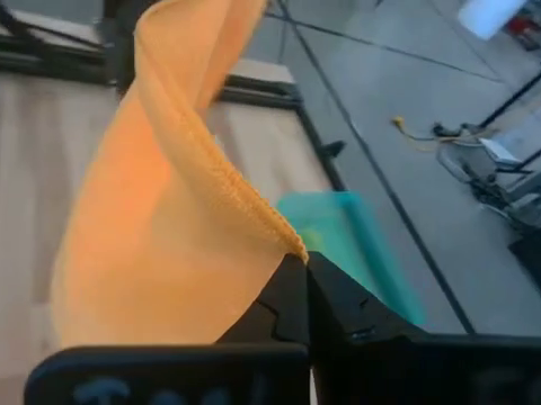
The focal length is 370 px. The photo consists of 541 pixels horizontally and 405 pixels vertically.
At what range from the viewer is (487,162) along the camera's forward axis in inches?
126.16

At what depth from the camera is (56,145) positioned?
53.9cm

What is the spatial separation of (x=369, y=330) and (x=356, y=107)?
300.1 cm

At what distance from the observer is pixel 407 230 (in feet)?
7.513

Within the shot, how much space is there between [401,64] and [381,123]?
1.273m

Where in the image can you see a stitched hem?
(222, 177)

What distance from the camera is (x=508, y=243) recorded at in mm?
2679

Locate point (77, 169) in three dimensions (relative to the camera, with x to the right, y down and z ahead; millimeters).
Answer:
(-286, -49, 532)

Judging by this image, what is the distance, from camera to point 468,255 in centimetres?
238.6

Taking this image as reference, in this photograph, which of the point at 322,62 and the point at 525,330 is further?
the point at 322,62

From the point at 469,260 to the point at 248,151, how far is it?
216.5 cm

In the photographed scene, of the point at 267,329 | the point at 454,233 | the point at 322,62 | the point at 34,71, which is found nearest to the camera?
the point at 267,329

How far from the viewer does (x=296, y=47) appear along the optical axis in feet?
10.035

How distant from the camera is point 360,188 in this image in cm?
233.7

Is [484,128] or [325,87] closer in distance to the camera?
[325,87]

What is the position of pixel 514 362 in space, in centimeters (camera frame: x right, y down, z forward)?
(2.3, 1.5, 3.5)

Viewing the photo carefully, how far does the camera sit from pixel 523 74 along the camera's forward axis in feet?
14.256

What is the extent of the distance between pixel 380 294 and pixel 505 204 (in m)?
2.778
